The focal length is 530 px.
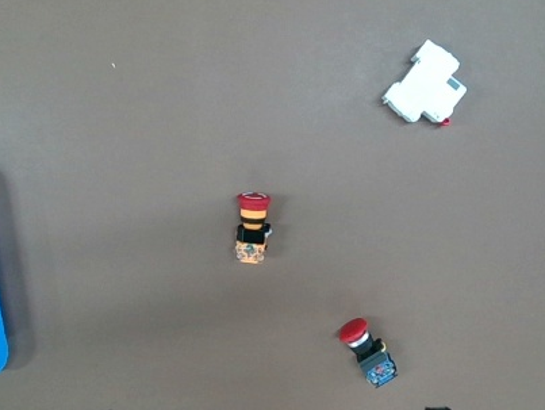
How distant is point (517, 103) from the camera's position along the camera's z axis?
1.868 ft

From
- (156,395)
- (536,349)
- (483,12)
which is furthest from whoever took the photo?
(156,395)

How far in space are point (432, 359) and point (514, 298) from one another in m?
0.12

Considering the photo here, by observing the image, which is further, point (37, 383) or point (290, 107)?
point (37, 383)

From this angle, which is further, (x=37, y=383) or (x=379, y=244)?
(x=37, y=383)

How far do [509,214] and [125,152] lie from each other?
45.0 cm

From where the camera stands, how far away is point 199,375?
64.9 centimetres

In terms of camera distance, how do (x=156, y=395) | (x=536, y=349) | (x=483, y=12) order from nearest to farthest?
1. (x=483, y=12)
2. (x=536, y=349)
3. (x=156, y=395)

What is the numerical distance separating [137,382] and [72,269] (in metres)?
0.16

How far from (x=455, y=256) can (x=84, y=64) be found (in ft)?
1.57

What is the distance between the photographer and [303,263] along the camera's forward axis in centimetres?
61.7

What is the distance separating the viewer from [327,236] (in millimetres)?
610

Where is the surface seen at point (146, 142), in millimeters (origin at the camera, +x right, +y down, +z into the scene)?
(-144, -71, 616)

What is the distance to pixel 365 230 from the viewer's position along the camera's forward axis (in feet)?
1.99

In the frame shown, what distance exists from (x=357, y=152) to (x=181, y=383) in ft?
1.17

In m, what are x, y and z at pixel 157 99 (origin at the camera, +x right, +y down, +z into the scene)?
(-0.129, -0.119, 0.608)

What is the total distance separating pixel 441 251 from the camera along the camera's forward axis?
0.60 metres

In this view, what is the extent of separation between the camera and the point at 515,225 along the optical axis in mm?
588

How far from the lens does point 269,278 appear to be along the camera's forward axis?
0.62 meters

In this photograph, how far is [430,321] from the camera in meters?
0.61

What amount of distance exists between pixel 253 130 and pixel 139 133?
5.17 inches

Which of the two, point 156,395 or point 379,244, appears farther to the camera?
point 156,395

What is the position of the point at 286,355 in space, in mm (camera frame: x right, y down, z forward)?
(17, 184, 635)
